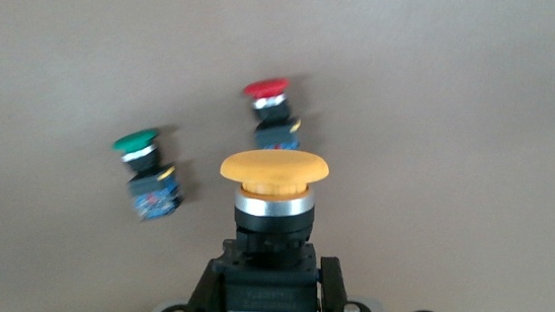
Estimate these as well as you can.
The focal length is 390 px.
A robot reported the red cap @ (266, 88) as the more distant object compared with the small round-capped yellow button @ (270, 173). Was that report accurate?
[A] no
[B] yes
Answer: B
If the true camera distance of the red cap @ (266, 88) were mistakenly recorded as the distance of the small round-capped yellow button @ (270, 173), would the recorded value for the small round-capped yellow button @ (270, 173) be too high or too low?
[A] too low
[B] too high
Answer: B
